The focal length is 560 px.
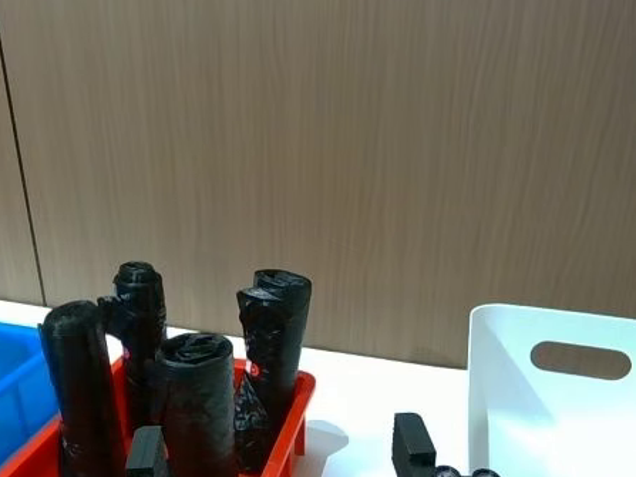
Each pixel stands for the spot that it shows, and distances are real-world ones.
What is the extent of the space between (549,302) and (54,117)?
22.97 inches

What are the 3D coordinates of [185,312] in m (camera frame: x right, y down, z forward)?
(-0.165, 0.092, 0.685)

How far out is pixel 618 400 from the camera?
1.669 ft

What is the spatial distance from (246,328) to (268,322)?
21 mm

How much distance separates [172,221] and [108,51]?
198 millimetres

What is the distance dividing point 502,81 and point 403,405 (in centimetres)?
31.9

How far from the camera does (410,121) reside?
1.823ft

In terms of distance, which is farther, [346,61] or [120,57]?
[120,57]

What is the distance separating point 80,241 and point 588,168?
0.570 m

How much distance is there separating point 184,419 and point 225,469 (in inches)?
1.95

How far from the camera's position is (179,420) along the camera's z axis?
0.321m

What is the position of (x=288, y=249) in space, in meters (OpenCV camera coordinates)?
(-0.034, 0.013, 0.628)

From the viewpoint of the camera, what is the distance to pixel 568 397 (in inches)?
20.49

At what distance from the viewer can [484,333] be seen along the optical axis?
1.675 feet

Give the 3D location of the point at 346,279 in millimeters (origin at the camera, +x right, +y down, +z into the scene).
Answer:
(30, 46, 624)

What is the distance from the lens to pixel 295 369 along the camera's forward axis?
441mm

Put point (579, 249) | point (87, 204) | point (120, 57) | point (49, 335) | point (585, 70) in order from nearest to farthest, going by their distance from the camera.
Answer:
point (49, 335) < point (585, 70) < point (579, 249) < point (120, 57) < point (87, 204)

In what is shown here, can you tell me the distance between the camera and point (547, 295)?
58.1 cm

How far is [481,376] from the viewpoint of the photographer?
0.523 m

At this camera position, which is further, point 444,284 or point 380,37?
point 444,284

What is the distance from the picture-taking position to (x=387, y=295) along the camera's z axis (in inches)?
24.36

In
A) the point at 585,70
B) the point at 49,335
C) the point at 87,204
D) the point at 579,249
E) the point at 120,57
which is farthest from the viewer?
the point at 87,204

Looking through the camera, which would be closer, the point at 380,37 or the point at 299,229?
the point at 380,37
